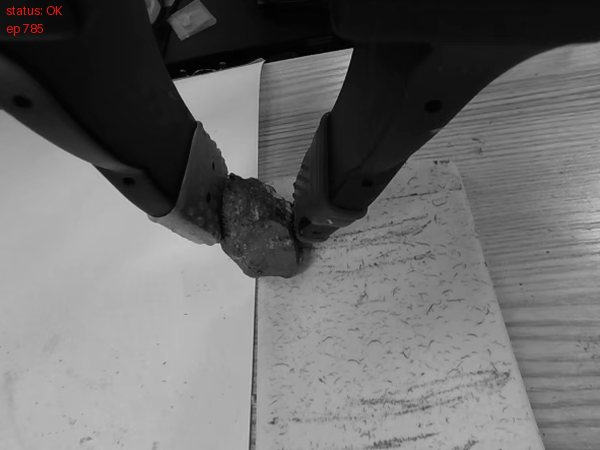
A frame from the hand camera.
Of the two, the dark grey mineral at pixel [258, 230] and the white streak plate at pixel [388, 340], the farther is the dark grey mineral.
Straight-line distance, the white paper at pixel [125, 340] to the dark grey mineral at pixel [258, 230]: 2.1 inches.
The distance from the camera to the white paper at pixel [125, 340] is 4.8 inches.
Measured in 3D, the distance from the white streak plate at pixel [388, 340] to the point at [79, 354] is 3.7 inches.
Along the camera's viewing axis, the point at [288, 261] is 4.5 inches out.
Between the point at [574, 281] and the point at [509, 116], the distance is 2.4 inches.
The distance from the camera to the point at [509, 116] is 5.4 inches.
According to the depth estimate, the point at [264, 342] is 4.0 inches from the camera.
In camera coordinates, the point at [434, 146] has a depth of 5.4 inches.
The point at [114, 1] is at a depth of 3.4 inches.
